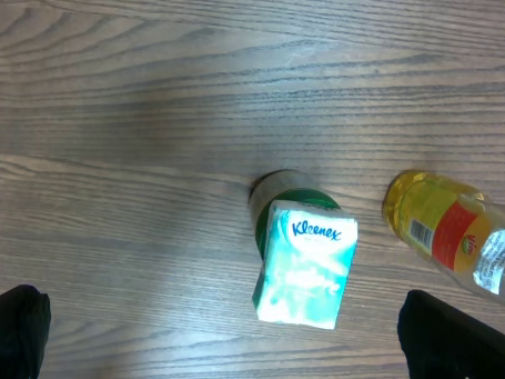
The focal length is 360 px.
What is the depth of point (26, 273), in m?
0.344
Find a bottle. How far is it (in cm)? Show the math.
Pixel: (490, 241)
Edge pixels: (468, 288), (504, 205)
Size in the image = sqrt((504 - 468)^2 + (288 - 205)^2) = 90 px
Physical size: about 5.5 cm
Depth = focal length * physical size / size in the image = 360 * 5.5 / 90 = 22.0 cm
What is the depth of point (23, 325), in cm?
8.8
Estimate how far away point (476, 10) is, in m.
0.287
